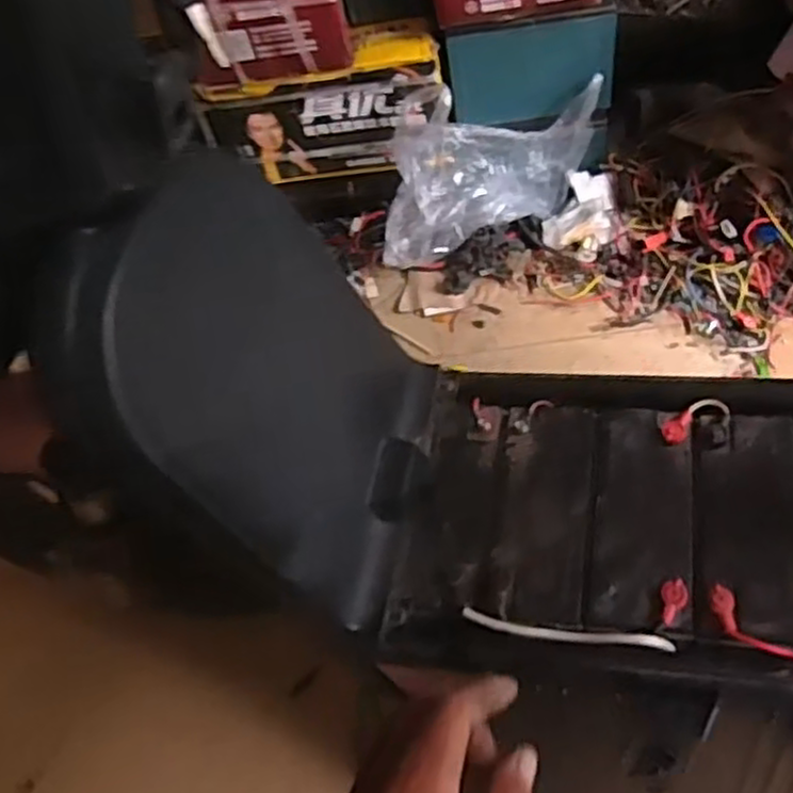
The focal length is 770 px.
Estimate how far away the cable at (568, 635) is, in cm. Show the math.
Edges: (463, 618), (677, 648)
Real span: about 15.0 cm
Apparent span = sqrt((677 - 463)^2 + (648 - 618)^2) = 216 px
Distance = focal length * real span / apparent span = 770 * 15.0 / 216 = 53.5 cm
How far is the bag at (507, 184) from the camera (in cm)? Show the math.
Edges: (385, 265), (603, 78)
Real span: about 40.4 cm
Apparent span = sqrt((603 - 385)^2 + (265 - 78)^2) = 287 px
Distance = focal length * real span / apparent span = 770 * 40.4 / 287 = 108.4 cm
